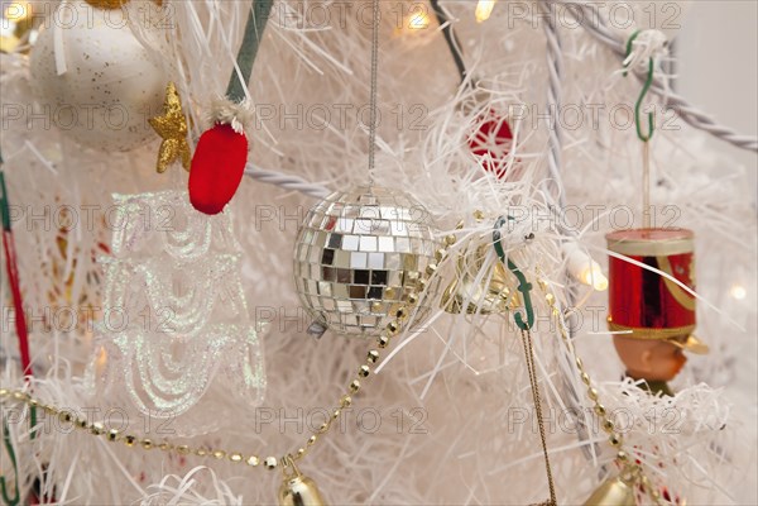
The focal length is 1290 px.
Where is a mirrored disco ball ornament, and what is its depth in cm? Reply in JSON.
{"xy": [363, 259], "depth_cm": 43.6}
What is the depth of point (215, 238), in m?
0.493
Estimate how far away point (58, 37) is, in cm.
46.3
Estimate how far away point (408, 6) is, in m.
0.513
